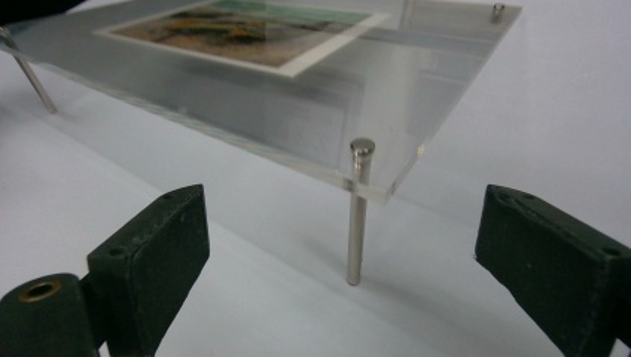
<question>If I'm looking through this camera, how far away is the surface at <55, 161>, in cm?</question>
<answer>23.3</answer>
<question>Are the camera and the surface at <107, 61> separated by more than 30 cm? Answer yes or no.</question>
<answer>No.</answer>
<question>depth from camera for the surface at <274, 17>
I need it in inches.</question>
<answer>9.7</answer>
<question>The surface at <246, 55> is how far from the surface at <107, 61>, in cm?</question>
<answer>8.2</answer>
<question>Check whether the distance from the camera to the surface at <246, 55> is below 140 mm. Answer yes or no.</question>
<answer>No.</answer>
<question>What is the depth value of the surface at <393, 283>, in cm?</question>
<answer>13.9</answer>
